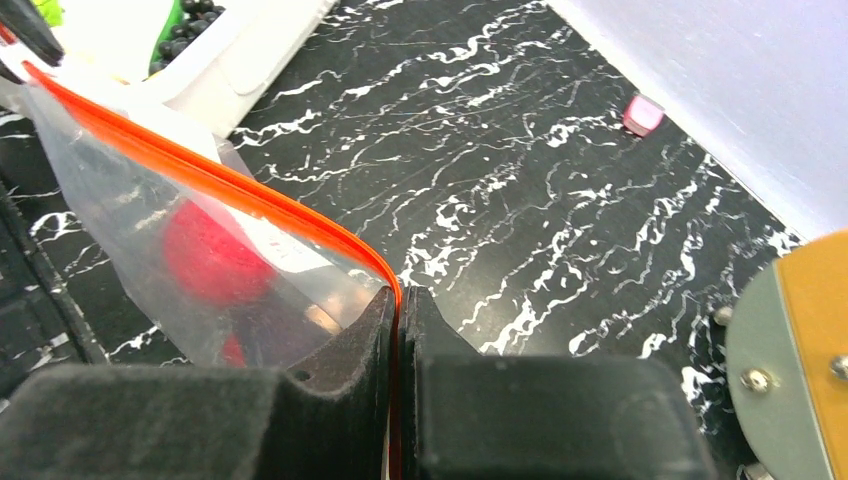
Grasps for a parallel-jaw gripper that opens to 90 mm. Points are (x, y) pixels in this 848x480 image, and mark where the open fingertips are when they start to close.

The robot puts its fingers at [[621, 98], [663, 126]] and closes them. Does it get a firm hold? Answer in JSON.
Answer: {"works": true}

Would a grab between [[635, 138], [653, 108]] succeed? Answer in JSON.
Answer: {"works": true}

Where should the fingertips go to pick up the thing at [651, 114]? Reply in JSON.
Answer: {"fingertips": [[618, 106], [659, 131]]}

